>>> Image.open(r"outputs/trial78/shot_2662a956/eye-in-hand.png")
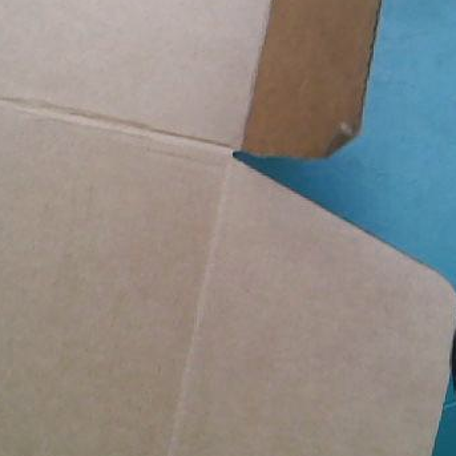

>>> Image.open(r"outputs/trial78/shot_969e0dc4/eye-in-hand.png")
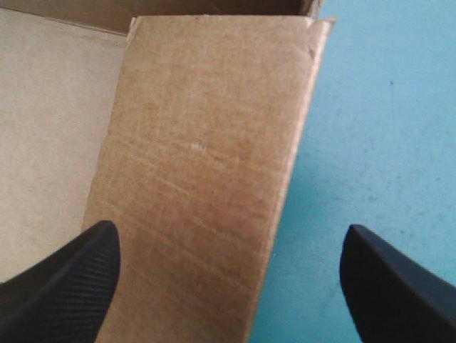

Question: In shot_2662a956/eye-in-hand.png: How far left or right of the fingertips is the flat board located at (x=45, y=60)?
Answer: left 0.06 metres

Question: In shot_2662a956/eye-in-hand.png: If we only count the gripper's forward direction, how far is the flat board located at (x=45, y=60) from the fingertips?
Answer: 0.15 metres

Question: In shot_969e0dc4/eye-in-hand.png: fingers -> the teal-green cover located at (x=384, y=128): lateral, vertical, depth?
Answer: right 0.09 metres, then up 0.01 metres, then forward 0.10 metres

